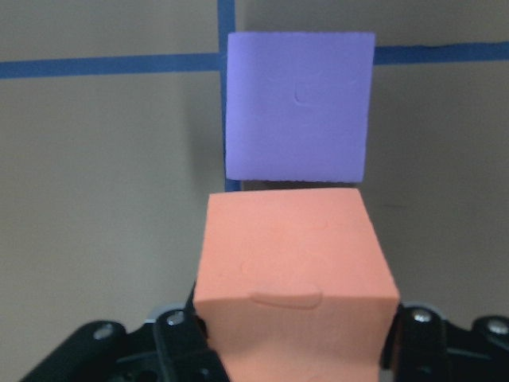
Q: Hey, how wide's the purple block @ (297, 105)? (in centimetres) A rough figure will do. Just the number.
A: 6
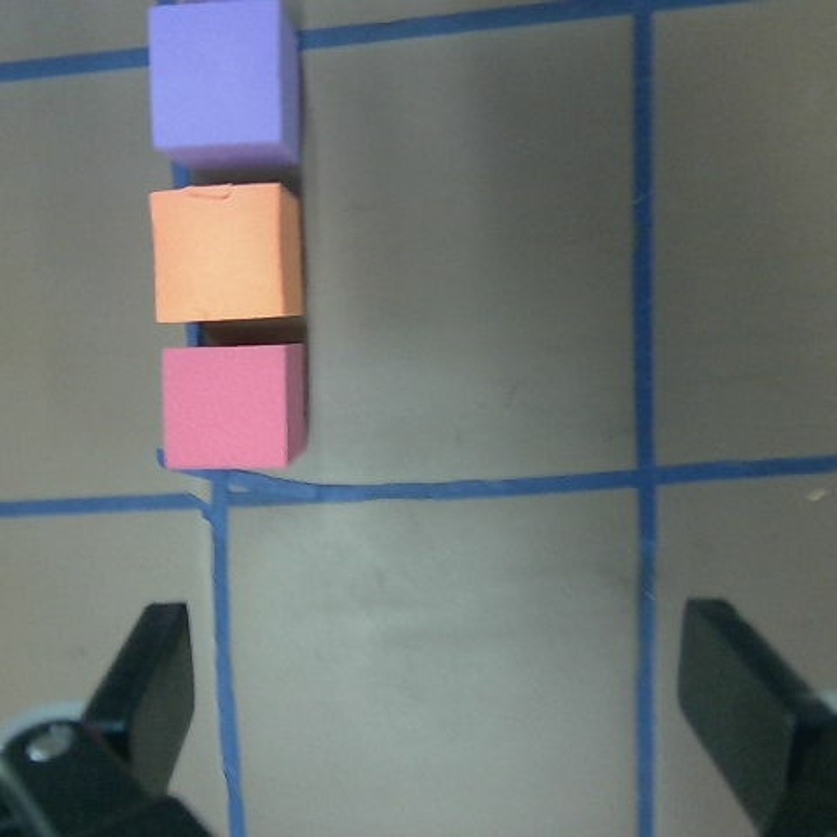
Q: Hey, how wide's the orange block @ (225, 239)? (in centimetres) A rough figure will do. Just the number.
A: 7
